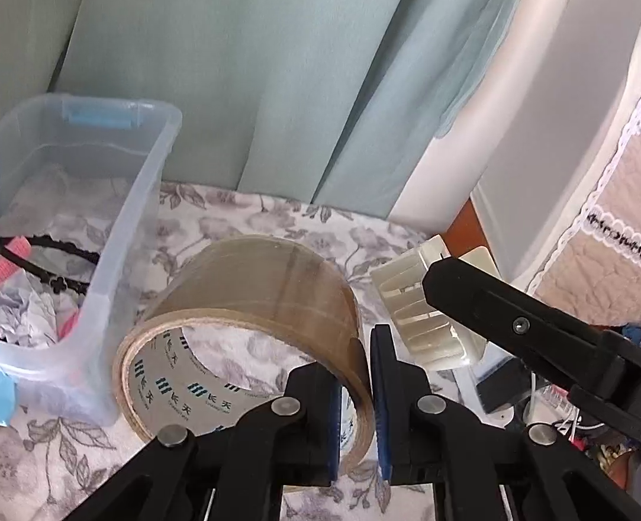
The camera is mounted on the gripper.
Input: Give me the range from the camera to the surface at (640, 285). [millimeters] Reply in plain English.
Output: In this image, the depth of the surface at (640, 285) is roughly 340 mm.
Input: Is the surface at (496, 411) more in the foreground than the brown tape roll at (247, 303)? (yes/no)
Output: no
Input: Compare the depth of the surface at (290, 298) and the surface at (335, 94); which is closer to the camera? Reply in plain English.
Output: Between the surface at (290, 298) and the surface at (335, 94), the one closer to the camera is the surface at (290, 298).
Input: Of the surface at (174, 449) and the bin at (51, 214), which one is farther from the camera? Reply in plain English.
Output: For the bin at (51, 214) versus the surface at (174, 449), the deeper object is the bin at (51, 214).
Input: The surface at (168, 363) closer than 70 mm to the lens? (yes/no)
Output: no
Input: For this image, determine the depth of the surface at (342, 97). [millimeters] Reply in plain English.
Output: Relative to the camera, the surface at (342, 97) sits at a depth of 375 mm.
Input: Let me check the distance from the bin at (51, 214) to the brown tape roll at (247, 303). [millimeters] Reply in plain English.
Output: From the bin at (51, 214) to the brown tape roll at (247, 303) it is 438 mm.
